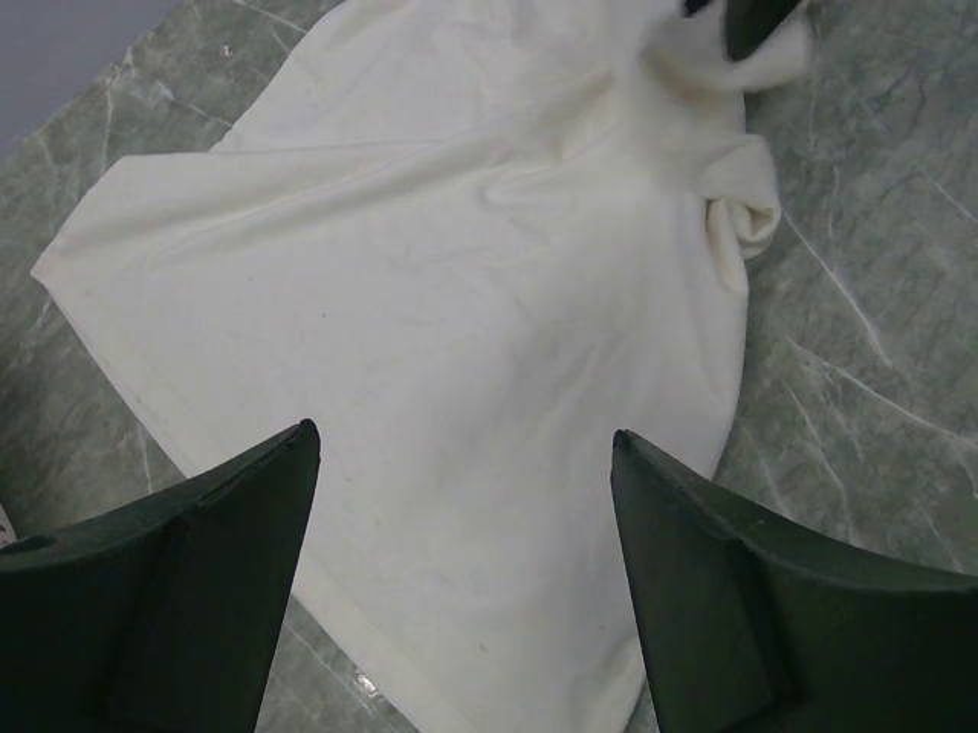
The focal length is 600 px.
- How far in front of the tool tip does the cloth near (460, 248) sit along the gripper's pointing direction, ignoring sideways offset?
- 21.3cm.
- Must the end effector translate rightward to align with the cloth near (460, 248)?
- No.
